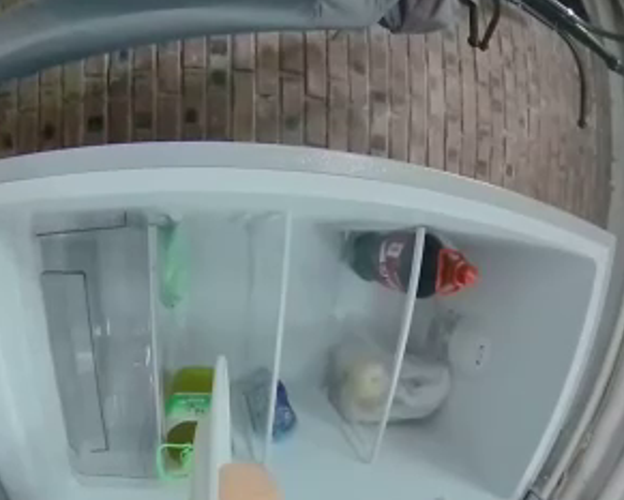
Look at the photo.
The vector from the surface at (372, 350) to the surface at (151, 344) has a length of 48.2cm.
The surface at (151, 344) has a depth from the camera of 35.8cm.
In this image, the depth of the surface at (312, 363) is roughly 77.0cm.
